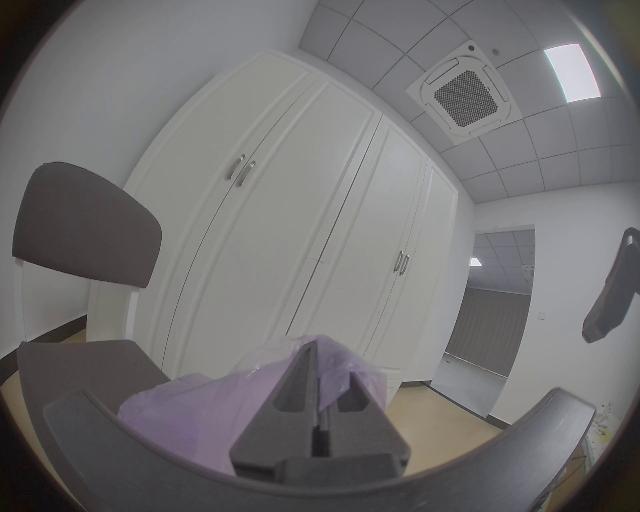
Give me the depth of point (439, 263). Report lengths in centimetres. It's about 91.2 centimetres away.
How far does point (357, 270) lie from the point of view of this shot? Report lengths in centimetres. 70.5 centimetres.
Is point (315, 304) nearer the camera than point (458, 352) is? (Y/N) Y.
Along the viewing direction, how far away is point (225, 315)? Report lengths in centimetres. Approximately 52.8 centimetres.
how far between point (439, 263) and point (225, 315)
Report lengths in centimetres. Looks like 112.9 centimetres.
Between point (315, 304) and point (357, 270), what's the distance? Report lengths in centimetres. ~22.0 centimetres
